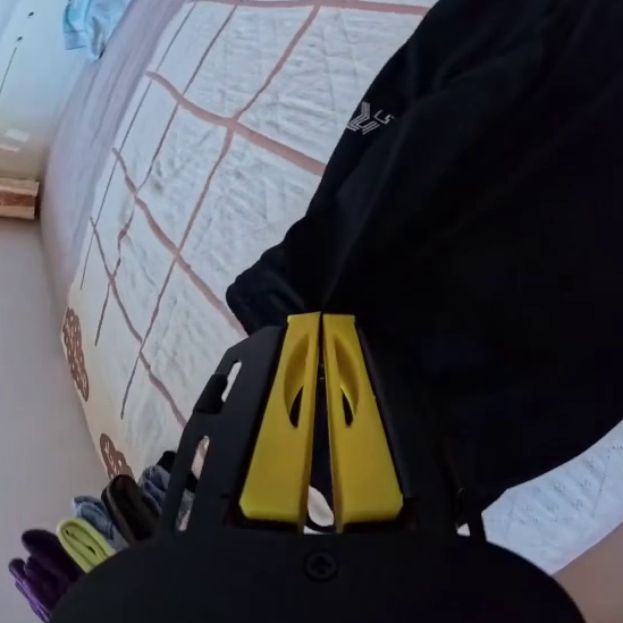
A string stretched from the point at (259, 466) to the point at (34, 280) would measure 142.2 cm.
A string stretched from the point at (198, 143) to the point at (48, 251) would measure 114.2 cm.
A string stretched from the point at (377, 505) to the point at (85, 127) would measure 124.4 cm.
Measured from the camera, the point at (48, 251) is 102.6 cm away.
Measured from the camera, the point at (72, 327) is 73.2 cm away.
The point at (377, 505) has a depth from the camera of 6.1 cm.
